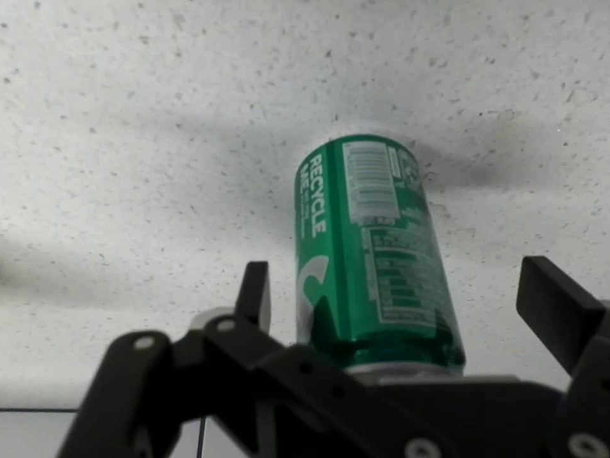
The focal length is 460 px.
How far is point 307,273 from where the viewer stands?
16.2cm

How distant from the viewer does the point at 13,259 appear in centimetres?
26.2

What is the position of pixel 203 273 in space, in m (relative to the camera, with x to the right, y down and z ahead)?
(-0.061, 0.027, 0.279)

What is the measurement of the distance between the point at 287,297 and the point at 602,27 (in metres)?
0.216

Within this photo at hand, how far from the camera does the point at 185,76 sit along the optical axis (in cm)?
17.3

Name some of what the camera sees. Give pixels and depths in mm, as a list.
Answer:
- green soda can [375, 254]: 151 mm

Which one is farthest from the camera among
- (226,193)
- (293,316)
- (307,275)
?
(293,316)

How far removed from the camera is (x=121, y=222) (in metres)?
0.239

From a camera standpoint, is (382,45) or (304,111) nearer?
(382,45)

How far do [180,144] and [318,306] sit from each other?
9.8 centimetres

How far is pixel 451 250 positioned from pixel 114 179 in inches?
7.24

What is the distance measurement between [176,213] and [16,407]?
35.9 cm

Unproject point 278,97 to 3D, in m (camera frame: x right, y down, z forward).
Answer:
(-0.010, -0.052, 0.182)

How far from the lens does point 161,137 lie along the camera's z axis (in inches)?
7.69

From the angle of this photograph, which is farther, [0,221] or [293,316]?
[293,316]

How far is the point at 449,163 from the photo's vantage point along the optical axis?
0.213 metres

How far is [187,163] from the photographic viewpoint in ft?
0.684

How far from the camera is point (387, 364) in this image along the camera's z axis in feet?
0.432
